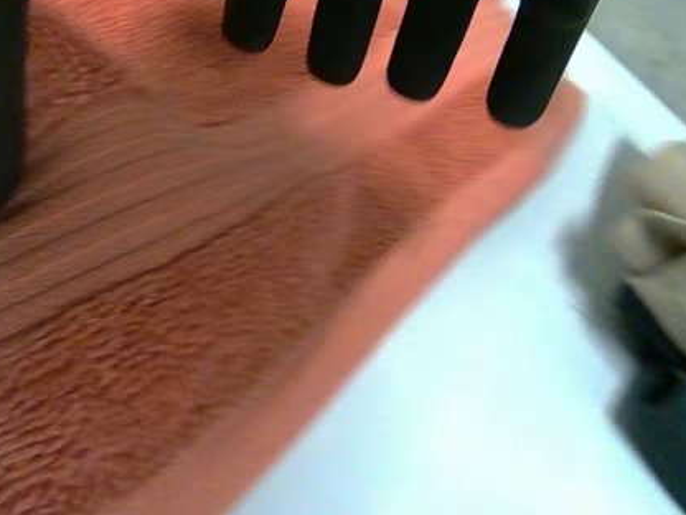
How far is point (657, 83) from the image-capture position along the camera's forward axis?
0.56 metres

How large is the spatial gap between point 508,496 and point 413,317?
48mm

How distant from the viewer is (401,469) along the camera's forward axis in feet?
0.49

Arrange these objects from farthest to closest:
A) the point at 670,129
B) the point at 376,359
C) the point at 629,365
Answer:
1. the point at 670,129
2. the point at 629,365
3. the point at 376,359

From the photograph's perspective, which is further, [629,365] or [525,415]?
[629,365]

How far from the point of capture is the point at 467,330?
7.60 inches

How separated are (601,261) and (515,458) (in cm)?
12.4

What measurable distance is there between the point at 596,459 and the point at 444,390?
5.7 cm

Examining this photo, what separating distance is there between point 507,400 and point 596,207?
0.15m

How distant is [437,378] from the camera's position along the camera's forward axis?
0.17 metres

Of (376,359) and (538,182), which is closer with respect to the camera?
(376,359)

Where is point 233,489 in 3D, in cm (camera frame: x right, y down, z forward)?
(-2.0, 4.2, 11.9)

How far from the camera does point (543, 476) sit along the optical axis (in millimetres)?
180

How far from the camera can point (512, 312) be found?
8.42 inches

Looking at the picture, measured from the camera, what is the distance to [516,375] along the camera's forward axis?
0.20 m

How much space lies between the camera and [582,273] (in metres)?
0.26

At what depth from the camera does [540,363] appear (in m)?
0.21

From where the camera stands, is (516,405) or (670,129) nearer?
(516,405)

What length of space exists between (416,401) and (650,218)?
10.5 centimetres

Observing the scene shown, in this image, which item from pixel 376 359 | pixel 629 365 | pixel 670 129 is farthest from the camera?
pixel 670 129

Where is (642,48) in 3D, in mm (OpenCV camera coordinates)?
(245, -172, 550)

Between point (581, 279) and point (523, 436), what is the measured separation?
0.09m

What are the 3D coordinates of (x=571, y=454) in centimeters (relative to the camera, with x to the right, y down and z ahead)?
(6.2, 5.4, 19.2)
